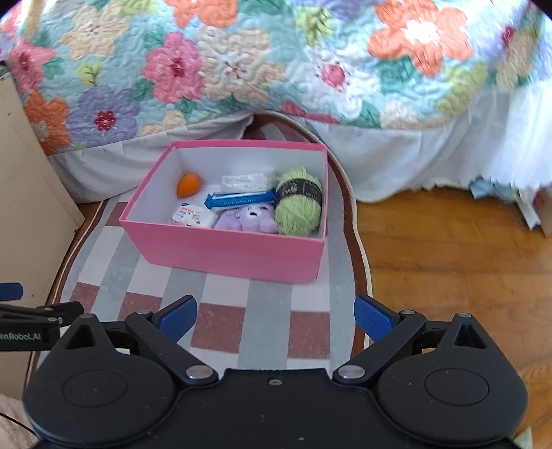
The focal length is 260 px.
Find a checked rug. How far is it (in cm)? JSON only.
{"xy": [241, 327], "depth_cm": 33.7}
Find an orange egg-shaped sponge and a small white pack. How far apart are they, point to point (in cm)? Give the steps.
Orange egg-shaped sponge: at (189, 184), depth: about 47.1 cm
Small white pack: at (193, 215), depth: about 42.7 cm
Gap in the image plane: about 7.0 cm
Depth gap = 47.1 - 42.7 = 4.4 cm
Total distance = sqrt(gap in the image plane^2 + depth gap^2) = sqrt(7.0^2 + 4.4^2) = 8.3 cm
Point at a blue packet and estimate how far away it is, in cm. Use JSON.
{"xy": [241, 200], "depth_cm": 41.1}
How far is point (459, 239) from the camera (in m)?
0.423
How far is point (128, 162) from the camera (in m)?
0.465
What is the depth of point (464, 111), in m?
0.328
